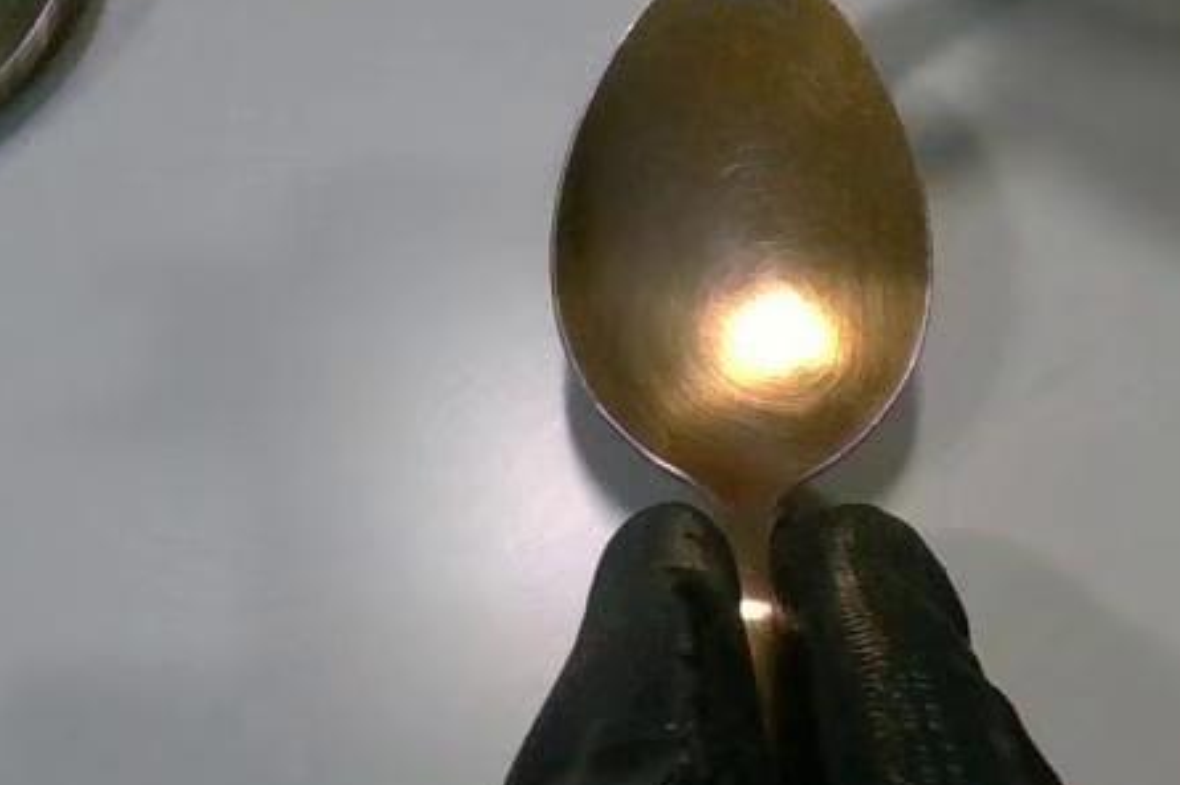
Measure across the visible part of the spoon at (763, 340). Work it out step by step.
Physical size ≈ 4.1 cm
Opposite edges: (555, 259), (898, 393)
Size in pixels = sqrt((898 - 555)^2 + (393 - 259)^2) = 368 px
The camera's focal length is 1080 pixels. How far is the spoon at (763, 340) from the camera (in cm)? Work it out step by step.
Distance from the camera = focal length * physical size / size in pixels = 1080 * 4.1 / 368 = 12.0 cm
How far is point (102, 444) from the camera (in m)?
0.13
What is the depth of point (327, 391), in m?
0.13
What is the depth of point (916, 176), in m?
0.12
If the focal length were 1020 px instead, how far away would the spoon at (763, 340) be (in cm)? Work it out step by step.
Distance from the camera = focal length * physical size / size in pixels = 1020 * 4.1 / 368 = 11.4 cm
